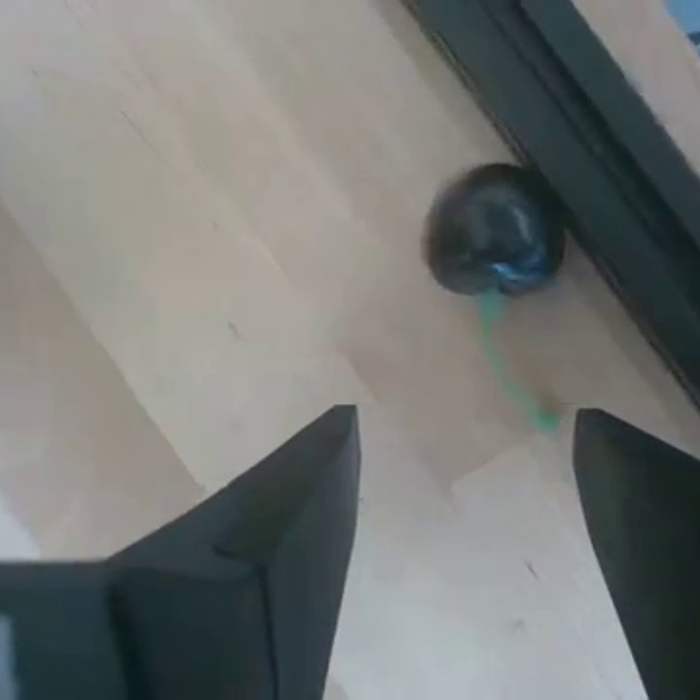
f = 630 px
If you faced the camera, which of your ears, left or right, would be farther from the black frame rail seen at (660, 253)? -> right
Suppose a toss meant for the black frame rail seen at (660, 253) hit the green stem seen at (500, 362) instead. Did it go wide to the left or right of the target, as seen by the camera? -> left
